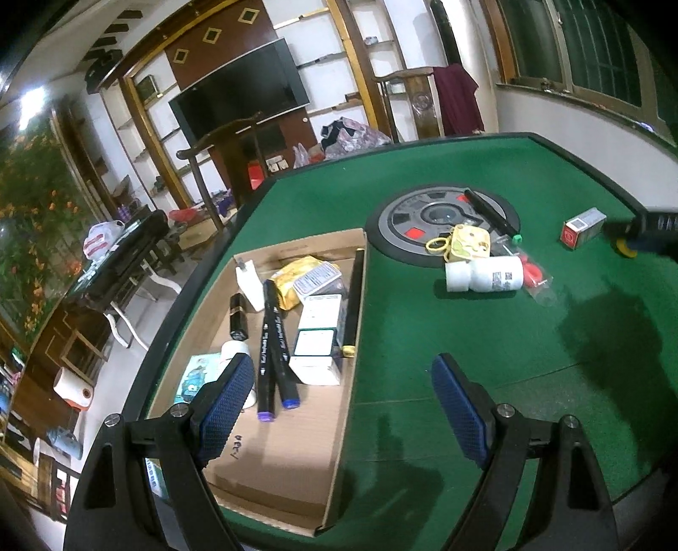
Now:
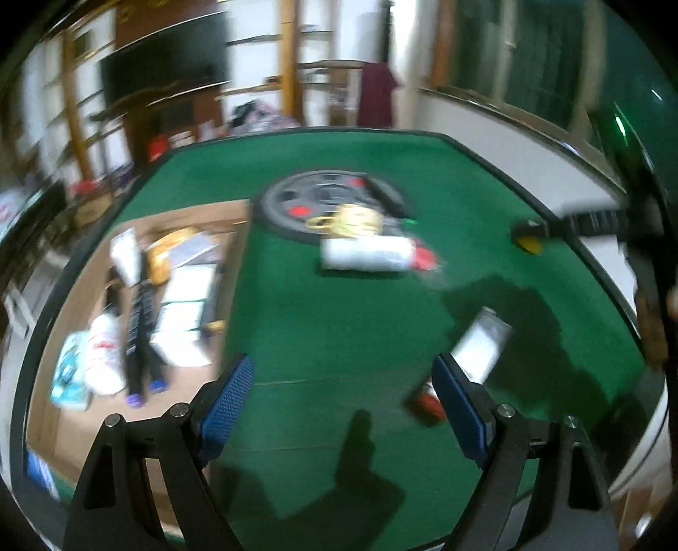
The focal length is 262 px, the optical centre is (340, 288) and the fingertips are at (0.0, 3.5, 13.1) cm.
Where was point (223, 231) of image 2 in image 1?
[340, 257]
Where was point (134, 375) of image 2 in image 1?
[267, 394]
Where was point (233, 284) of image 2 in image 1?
[359, 309]
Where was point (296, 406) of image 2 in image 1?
[421, 421]
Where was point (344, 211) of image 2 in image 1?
[456, 232]
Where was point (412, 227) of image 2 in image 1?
[518, 242]
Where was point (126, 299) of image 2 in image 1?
[252, 324]
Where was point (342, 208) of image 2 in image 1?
[454, 228]
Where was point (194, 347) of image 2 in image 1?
[329, 370]
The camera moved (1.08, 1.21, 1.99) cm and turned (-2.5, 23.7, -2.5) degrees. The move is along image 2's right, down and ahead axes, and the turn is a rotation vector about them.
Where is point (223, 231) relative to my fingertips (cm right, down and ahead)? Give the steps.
In image 1: (340, 257)
Lens distortion: small
Corrected for the turn = (340, 257) rotated by (2.5, -23.7, 2.5) degrees = (226, 239)
Parallax in y = 239 − 231 = 8 px, too small to triangulate
Estimated depth ≈ 28.1 cm
Right of the camera ≈ -13.8 cm
Down from the camera ≈ -6.7 cm
From the fingertips = (right, down, depth) − fingertips = (-13.8, -6.7, 28.1) − (0.0, 3.5, 13.1) = (-13.8, -10.2, 15.0) cm
Would closing now pinch that exact spot? no
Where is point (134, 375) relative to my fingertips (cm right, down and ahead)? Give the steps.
In image 1: (267, 394)
Lens distortion: too large to triangulate
Estimated depth ≈ 14.1 cm
Right of the camera ≈ -15.3 cm
Down from the camera ≈ 6.5 cm
From the fingertips = (right, down, depth) − fingertips = (-15.3, 6.5, 14.1) − (0.0, 3.5, 13.1) = (-15.3, 3.0, 1.0) cm
Would closing now pinch that exact spot? no
